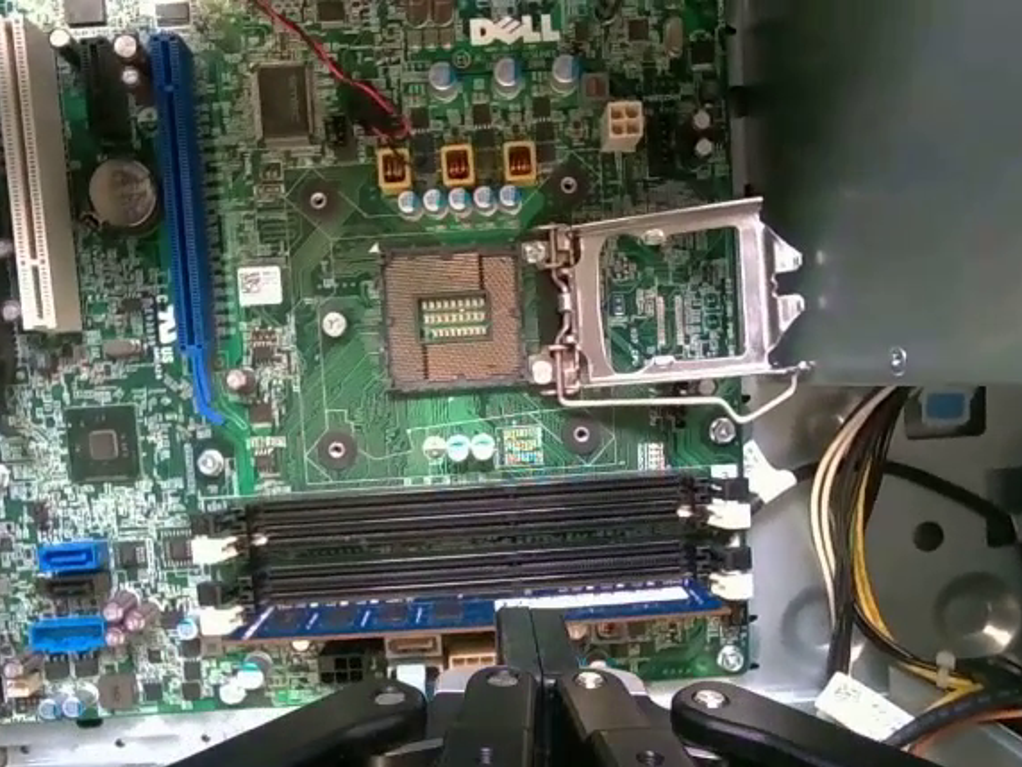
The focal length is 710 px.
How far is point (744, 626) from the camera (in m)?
0.222
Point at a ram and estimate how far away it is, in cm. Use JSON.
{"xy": [479, 617], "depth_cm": 19.5}
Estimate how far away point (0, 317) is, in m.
0.203
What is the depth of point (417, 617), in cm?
19.6
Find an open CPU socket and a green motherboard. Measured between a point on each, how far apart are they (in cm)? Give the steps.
Open CPU socket: at (458, 320), depth ~ 21.2 cm
Green motherboard: at (320, 431), depth ~ 21.5 cm
Gap in the image plane ~ 5.4 cm
Depth gap = 21.5 - 21.2 = 0.3 cm
Straight-line distance = sqrt(gap in the image plane**2 + depth gap**2) = sqrt(5.4**2 + 0.3**2) = 5.4 cm
